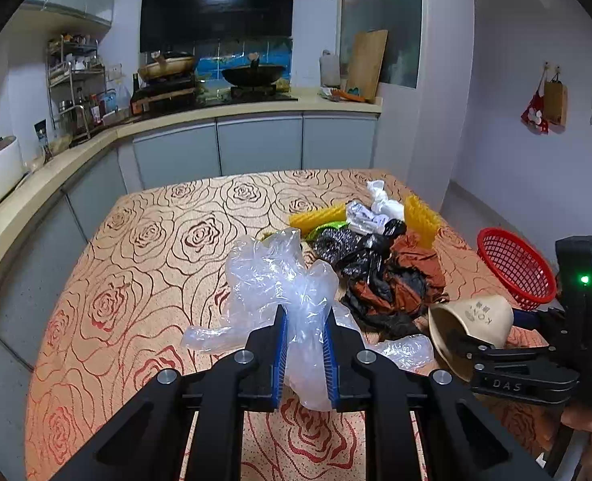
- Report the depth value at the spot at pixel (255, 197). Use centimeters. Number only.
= 45
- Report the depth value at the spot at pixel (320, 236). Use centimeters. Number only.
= 29
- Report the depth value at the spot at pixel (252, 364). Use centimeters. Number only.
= 7
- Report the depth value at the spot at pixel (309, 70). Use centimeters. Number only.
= 131
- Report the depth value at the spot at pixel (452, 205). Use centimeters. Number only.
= 190
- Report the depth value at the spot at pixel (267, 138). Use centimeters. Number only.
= 98
